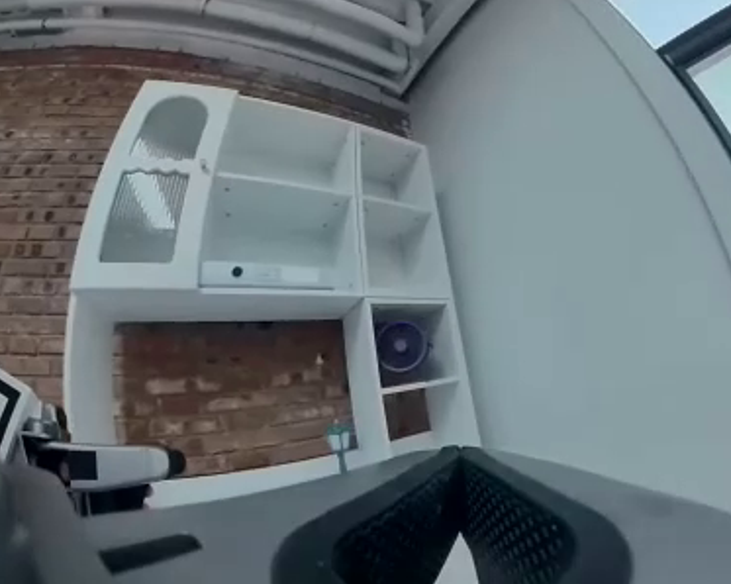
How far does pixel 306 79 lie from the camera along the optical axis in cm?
150.3

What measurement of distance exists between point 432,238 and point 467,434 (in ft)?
2.16

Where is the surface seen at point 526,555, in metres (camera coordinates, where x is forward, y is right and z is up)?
(0.054, 0.037, -0.071)

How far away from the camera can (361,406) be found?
0.84 metres

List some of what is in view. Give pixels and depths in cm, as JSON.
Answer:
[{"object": "fan", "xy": [400, 345], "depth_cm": 83.2}]

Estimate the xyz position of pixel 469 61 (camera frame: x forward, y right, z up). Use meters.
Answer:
(1.135, 0.407, 1.086)

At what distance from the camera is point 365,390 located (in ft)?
2.65

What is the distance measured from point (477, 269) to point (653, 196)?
62.4 cm

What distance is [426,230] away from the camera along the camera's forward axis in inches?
40.78

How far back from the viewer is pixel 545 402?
0.70 m

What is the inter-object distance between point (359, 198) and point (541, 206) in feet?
1.84

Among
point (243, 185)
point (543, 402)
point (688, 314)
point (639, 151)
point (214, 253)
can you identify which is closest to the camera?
point (688, 314)

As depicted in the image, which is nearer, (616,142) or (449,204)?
(616,142)

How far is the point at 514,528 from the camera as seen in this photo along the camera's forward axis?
2.38 inches

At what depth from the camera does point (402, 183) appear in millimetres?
1231

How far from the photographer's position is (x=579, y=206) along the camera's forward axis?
64.3 centimetres

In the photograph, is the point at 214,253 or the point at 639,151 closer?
the point at 639,151

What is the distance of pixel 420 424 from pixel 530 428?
1.455 feet
